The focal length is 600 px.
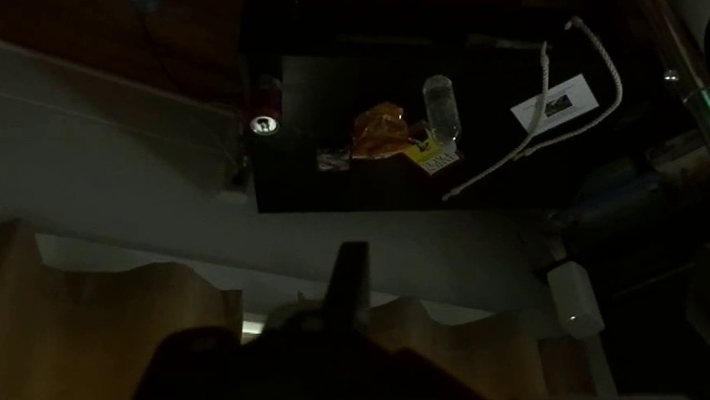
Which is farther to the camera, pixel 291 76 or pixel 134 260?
pixel 134 260

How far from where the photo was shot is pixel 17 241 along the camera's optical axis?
44.79 inches

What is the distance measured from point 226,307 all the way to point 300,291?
0.684ft

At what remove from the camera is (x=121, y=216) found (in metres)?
1.507

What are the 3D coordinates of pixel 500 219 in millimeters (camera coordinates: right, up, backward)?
(521, -72, -2102)

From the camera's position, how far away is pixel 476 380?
1.562 m

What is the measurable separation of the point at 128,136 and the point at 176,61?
0.256 m

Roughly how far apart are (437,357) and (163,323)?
2.232 ft

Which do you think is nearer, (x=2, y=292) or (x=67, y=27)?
(x=2, y=292)

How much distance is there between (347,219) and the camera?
1.790 meters

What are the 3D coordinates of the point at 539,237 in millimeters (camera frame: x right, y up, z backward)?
(618, -127, -1945)

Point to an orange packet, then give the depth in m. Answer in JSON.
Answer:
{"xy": [378, 132], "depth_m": 1.278}

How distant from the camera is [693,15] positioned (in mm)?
1401

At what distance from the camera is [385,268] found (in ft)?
5.603

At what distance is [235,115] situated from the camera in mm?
1892

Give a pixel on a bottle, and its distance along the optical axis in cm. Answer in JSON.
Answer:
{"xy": [442, 106], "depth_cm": 123.6}

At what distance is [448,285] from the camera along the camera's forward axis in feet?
5.787

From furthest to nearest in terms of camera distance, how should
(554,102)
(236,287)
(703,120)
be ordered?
(236,287) → (554,102) → (703,120)

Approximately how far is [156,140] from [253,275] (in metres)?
0.504
